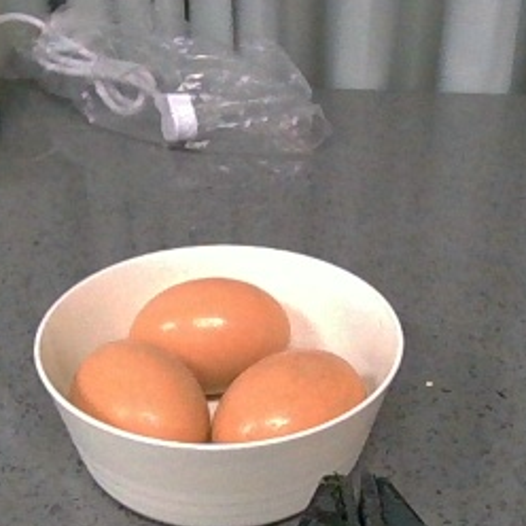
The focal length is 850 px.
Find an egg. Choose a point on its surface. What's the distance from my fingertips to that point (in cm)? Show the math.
Where the fingertips would meet: pixel (333, 501), depth ≈ 10.0 cm
Egg: pixel (291, 391), depth ≈ 25.3 cm
Forward = object depth - fingertip depth = 25.3 - 10.0 = 15.3 cm
Right of the fingertips ≈ 0.0 cm
Down from the fingertips ≈ 0.1 cm
Distance = √(forward² + right² + down²) = √(15.3² + 0.0² + 0.1²) = 15.3 cm
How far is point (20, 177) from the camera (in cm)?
51.2
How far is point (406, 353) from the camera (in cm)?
35.0
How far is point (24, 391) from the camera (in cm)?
32.4
